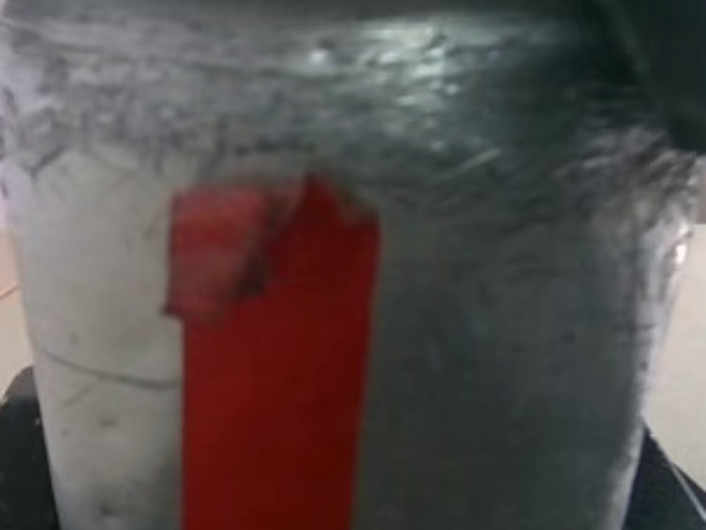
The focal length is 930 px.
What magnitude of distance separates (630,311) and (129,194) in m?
0.03

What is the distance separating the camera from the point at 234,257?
57 mm

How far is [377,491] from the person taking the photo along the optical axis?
0.06m

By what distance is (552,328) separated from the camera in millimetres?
57

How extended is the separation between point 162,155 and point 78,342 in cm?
1.3

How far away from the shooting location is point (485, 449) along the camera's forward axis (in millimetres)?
56

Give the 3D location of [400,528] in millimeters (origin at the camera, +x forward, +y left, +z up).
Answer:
(56, -3, -16)

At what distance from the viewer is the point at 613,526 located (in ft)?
0.21

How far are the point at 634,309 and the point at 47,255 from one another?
3.7 centimetres

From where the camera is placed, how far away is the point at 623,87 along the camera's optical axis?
5.8 centimetres

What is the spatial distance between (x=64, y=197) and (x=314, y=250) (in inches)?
0.64

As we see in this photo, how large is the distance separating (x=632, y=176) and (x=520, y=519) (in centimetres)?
2.2

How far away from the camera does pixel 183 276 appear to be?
56mm

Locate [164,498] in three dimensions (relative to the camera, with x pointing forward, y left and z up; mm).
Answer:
(56, 12, -15)

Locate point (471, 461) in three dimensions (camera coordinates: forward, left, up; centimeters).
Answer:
(5.6, -0.7, -1.2)

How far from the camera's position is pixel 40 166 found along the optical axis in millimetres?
57

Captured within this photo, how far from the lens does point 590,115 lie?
58 mm

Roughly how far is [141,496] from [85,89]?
26 millimetres
